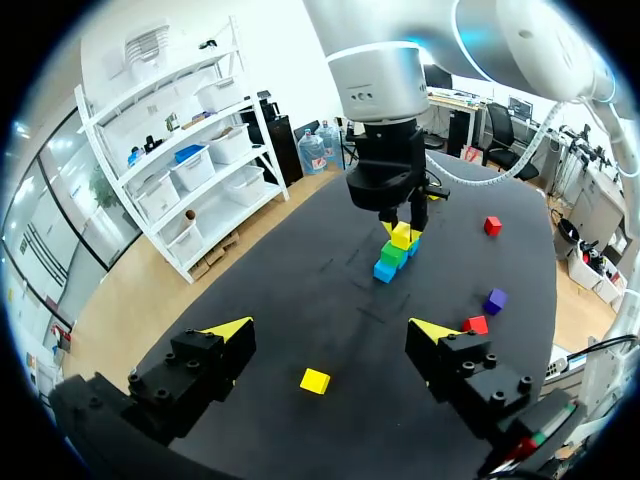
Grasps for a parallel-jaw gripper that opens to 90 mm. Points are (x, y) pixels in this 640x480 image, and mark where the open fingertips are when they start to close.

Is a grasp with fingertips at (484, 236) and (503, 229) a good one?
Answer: Yes

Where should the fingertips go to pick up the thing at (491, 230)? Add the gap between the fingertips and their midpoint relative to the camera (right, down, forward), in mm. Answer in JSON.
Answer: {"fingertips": [[478, 223], [503, 236]], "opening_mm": 70, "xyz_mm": [374, -33, 384]}

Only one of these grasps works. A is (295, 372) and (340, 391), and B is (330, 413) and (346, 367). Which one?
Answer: A

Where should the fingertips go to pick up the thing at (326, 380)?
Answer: [[300, 376], [334, 388]]

